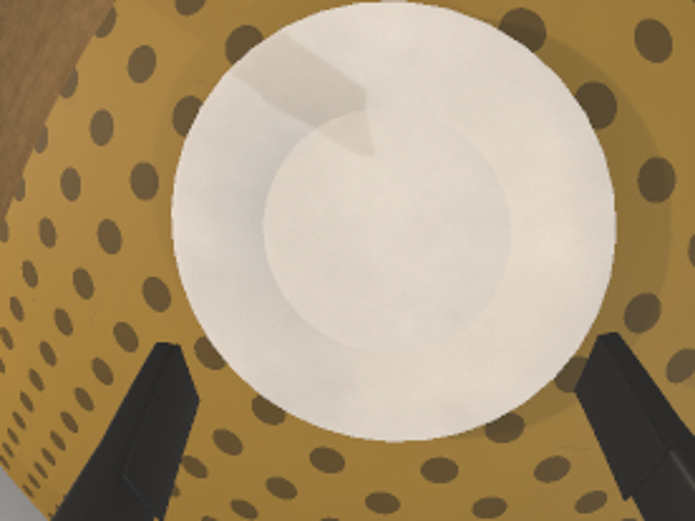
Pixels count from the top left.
Of the two, the surface at 127,169 and the surface at 577,28, which one is farther back?

the surface at 127,169

Quick one: depth of the plate seen at 394,220? In metres, please.

0.160 m

Is the surface at 494,79 further away from the camera than the surface at 169,89? (Y/N)

N

I need to know: is the surface at 44,222 over 0.1 m from the camera? (Y/N)

Y

Work out how far the surface at 187,124 is from the camera's viewpoint. In metres, please.

0.173 m

Give the depth of the surface at 487,431 relative to the camera. In metres, please.

0.180 m

